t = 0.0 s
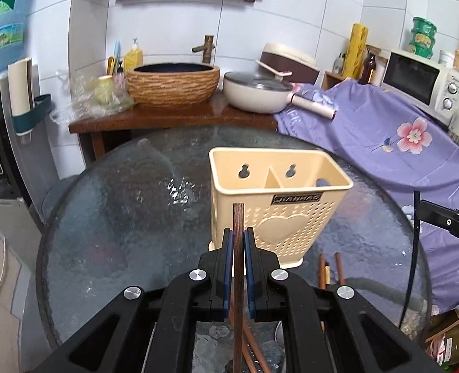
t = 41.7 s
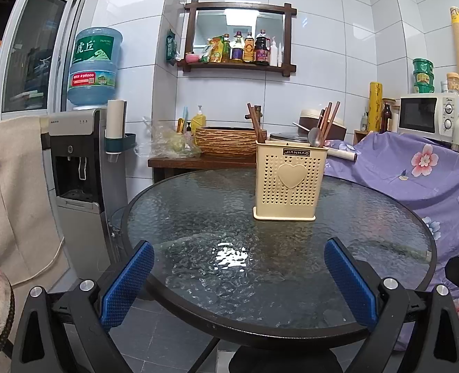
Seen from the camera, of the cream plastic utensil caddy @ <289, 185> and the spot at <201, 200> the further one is the spot at <201, 200>.
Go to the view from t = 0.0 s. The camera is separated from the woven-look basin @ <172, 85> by 637 millimetres.
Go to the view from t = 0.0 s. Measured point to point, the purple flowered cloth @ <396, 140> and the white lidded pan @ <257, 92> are 596 millimetres apart.
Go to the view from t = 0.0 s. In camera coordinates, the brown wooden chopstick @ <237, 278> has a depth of 118 millimetres.
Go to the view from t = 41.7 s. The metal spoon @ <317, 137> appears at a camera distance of 411 millimetres.
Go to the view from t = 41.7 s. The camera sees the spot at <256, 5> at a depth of 1051 millimetres.
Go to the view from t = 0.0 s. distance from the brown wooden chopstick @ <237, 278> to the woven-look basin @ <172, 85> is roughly 679 millimetres
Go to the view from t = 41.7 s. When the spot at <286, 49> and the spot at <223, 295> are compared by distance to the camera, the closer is the spot at <223, 295>.
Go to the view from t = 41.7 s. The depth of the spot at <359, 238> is 352 millimetres.
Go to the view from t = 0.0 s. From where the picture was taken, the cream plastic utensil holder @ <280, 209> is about 196 millimetres away.
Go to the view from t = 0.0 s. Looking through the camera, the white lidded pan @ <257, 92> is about 693 millimetres away.
